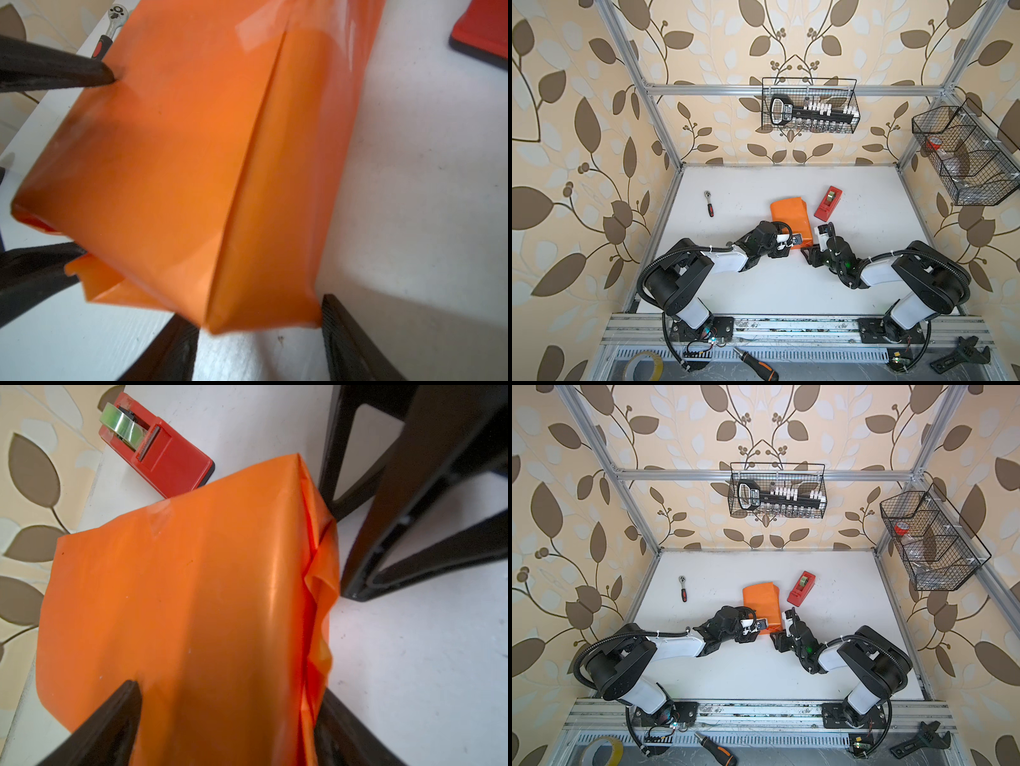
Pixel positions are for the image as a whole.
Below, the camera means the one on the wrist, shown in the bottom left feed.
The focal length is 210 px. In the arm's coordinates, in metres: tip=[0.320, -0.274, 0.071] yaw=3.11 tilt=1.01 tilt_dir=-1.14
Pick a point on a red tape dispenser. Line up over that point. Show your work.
Red tape dispenser: pixel (166, 460)
Going straight down, the gripper lands at: (223, 698)
Error right in the image ≈ -0.065 m
Error up in the image ≈ 0.178 m
Image right, in the arm's axes = (cos(yaw), sin(yaw)) = (cos(3.11), sin(3.11)) = (-1.000, 0.032)
Image up, in the arm's axes = (-sin(yaw), cos(yaw)) = (-0.032, -1.000)
Move = error right × image right + error up × image up = -0.065 × (-1.000, 0.032) + 0.178 × (-0.032, -1.000) = (0.059, -0.180) m
Goal = tip + move = (0.320, -0.274) + (0.059, -0.180) = (0.379, -0.454) m
Distance to move = √(0.059² + (-0.180)²) = 0.189 m
Lined up before moving (within 0.02 m)? 0.189 ≥ 0.02, so no
